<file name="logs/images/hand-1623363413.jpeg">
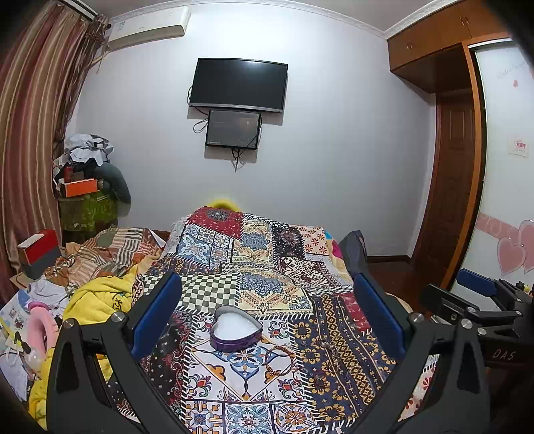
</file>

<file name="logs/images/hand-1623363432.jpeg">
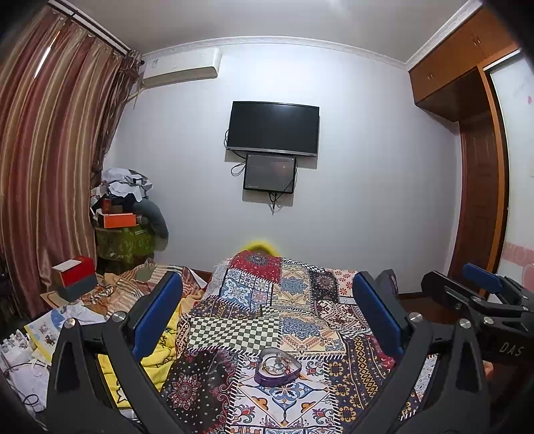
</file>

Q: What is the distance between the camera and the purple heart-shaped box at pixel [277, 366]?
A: 36 cm
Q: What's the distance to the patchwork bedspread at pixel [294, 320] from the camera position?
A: 57 cm
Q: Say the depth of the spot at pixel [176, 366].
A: 37 cm
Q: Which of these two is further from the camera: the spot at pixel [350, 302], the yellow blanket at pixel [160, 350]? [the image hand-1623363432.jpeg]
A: The spot at pixel [350, 302]
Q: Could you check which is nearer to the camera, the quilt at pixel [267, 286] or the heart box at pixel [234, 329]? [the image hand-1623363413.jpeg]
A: The heart box
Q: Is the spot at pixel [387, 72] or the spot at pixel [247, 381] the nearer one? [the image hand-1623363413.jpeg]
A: The spot at pixel [247, 381]
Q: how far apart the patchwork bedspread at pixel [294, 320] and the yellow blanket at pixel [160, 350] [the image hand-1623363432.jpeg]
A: 41 cm
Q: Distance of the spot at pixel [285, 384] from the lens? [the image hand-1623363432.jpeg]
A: 32 cm
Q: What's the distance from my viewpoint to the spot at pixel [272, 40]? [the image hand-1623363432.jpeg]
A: 150 cm
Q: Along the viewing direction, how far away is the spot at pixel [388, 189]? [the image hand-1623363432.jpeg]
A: 160 cm
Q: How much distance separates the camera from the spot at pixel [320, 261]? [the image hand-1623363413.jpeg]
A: 88 cm
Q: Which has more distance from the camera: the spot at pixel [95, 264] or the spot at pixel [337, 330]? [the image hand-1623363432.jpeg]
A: The spot at pixel [95, 264]
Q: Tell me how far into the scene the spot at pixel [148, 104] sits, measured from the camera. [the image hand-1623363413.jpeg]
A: 133 cm
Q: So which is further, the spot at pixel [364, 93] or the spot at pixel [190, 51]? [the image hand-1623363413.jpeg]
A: The spot at pixel [364, 93]
